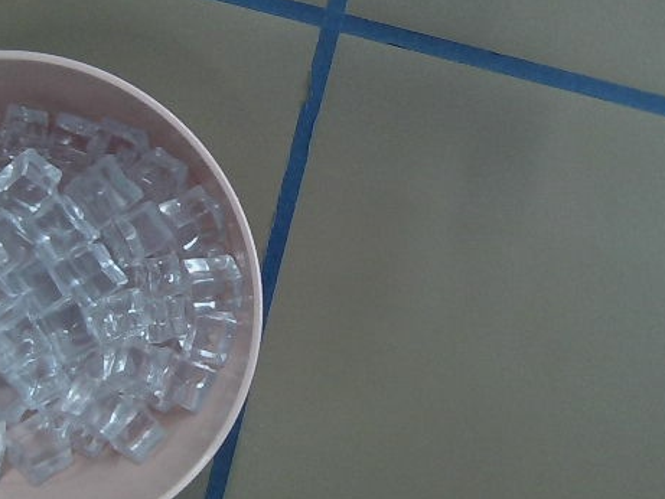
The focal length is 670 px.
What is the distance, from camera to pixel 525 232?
1.223 ft

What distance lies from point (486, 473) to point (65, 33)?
13.07 inches

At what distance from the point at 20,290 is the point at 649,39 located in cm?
35.0

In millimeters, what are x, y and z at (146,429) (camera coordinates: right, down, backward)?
(-89, 86, -312)

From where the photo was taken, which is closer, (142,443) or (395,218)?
(142,443)

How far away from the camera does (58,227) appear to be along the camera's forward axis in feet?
0.98

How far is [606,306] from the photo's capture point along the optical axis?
37.8 centimetres

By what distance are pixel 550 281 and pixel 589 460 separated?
0.341ft

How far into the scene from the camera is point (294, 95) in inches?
14.20

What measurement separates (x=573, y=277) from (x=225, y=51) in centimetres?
22.6

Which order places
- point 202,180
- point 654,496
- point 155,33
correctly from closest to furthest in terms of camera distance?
point 202,180
point 155,33
point 654,496

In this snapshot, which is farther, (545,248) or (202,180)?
(545,248)

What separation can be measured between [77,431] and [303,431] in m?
0.12

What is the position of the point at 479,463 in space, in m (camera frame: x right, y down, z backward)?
(0.082, 0.120, -0.375)

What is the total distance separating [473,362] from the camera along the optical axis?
37.3cm

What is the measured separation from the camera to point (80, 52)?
13.81 inches

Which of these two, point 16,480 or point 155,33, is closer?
point 16,480

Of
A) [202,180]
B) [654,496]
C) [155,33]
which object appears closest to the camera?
[202,180]

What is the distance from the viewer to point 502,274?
373 millimetres

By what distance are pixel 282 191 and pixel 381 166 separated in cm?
5.6

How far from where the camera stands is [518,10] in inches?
14.52

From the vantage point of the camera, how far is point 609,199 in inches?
14.80

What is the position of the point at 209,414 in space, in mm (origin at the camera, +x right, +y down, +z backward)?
(-56, 75, -299)
